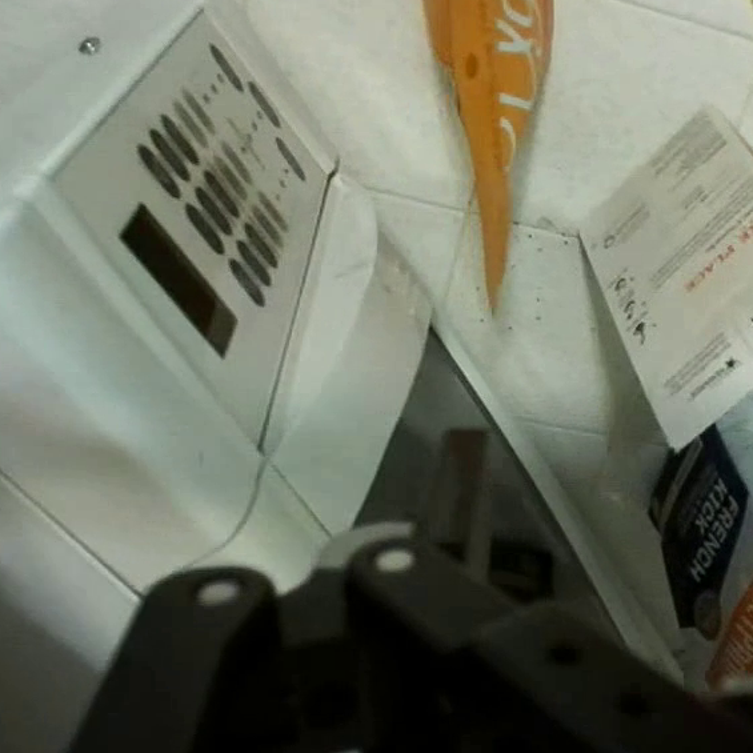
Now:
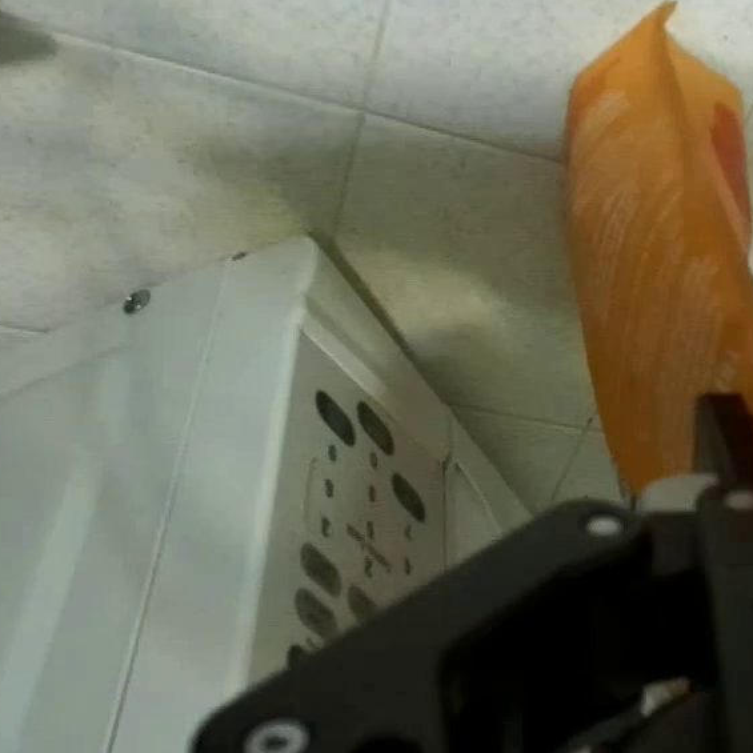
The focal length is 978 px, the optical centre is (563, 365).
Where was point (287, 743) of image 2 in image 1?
on the gripper
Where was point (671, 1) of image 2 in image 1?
out of view
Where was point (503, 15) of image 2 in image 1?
out of view
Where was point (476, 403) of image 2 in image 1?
[372, 181]
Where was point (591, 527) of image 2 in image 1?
on the gripper
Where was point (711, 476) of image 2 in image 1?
on the gripper
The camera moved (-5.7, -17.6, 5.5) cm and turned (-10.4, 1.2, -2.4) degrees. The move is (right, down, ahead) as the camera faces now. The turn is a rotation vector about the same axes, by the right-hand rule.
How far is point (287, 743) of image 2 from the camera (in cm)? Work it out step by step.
Same point in image 1: it moves with the camera, so can't triangulate
Depth ≈ 8.6 cm
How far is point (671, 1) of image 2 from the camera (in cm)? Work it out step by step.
Same point in image 1: out of view, so can't triangulate
Depth ≈ 26.1 cm
